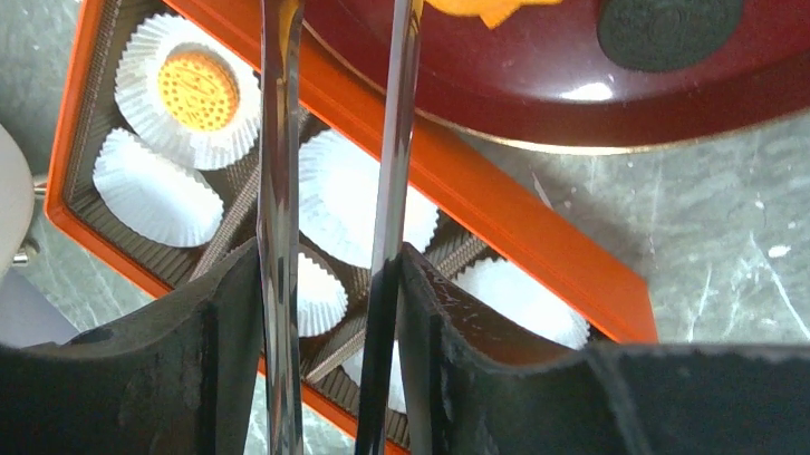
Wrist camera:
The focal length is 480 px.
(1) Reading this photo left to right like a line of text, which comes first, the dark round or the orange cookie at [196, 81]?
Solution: the orange cookie
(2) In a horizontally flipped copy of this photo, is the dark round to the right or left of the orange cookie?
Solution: left
